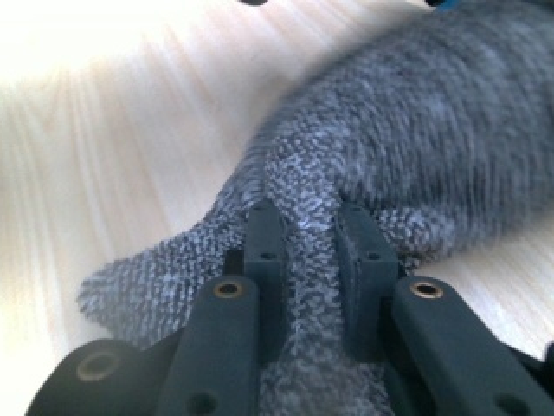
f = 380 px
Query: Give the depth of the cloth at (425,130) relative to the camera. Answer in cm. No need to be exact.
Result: 12 centimeters or so.
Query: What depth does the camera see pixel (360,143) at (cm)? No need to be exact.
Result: Approximately 10 centimeters.
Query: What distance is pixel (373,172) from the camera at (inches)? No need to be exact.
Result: It's roughly 4 inches from the lens.
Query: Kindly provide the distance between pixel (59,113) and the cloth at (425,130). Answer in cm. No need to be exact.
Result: My estimate is 17 centimeters.
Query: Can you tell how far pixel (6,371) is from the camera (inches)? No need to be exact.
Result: I'd say 5 inches.
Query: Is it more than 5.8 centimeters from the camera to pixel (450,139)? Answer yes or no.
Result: Yes.
